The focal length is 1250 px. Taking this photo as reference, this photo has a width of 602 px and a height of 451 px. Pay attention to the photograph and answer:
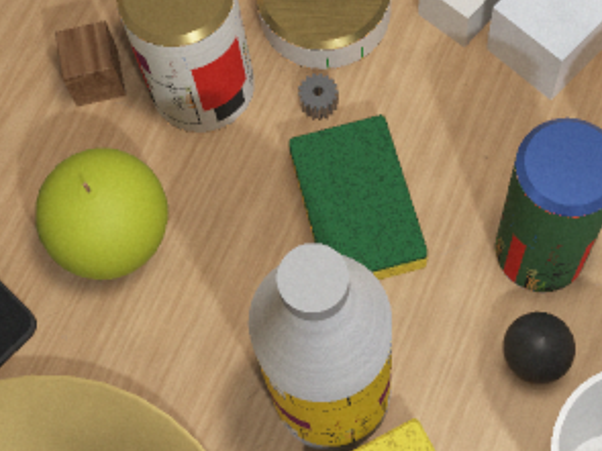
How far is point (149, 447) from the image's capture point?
698 millimetres

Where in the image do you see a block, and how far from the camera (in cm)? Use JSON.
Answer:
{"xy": [552, 25], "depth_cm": 73.2}

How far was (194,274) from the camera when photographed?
0.748 metres

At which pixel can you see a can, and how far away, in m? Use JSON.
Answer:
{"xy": [323, 1], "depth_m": 0.768}

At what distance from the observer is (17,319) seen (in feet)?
2.417

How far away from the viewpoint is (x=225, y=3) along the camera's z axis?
67.2 centimetres

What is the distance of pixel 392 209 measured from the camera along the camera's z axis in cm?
72.8

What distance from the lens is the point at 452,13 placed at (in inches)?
30.07
